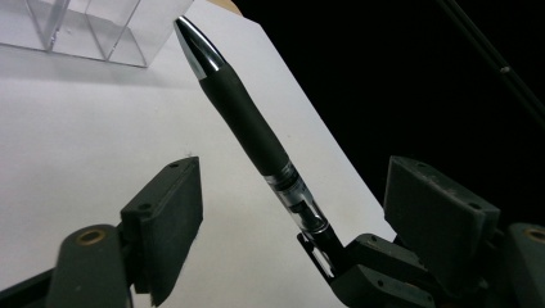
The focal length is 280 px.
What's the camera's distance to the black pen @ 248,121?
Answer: Roughly 8.6 cm.
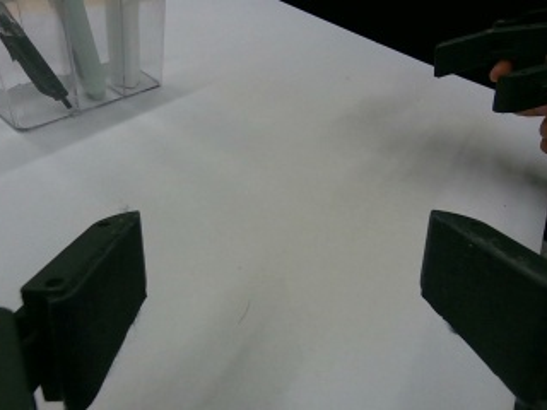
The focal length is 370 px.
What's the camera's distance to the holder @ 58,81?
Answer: Roughly 24.0 cm.
